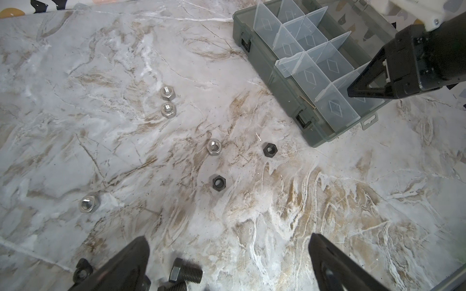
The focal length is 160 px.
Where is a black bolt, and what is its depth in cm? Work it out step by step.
Position in the image: (183, 273)
Edge pixels: (172, 269), (201, 277)
Size in the image = √((201 - 172)² + (277 - 269)²) = 30 px
Physical size ≈ 4.0 cm
Distance from the camera = focal length · physical size / size in the image = 160 · 4.0 / 30 = 21.3 cm
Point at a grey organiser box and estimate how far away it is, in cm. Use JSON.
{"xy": [306, 58], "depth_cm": 29.9}
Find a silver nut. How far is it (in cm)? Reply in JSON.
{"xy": [167, 92], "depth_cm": 30.6}
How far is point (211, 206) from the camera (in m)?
0.26
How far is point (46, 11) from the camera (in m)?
0.36
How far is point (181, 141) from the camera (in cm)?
28.4
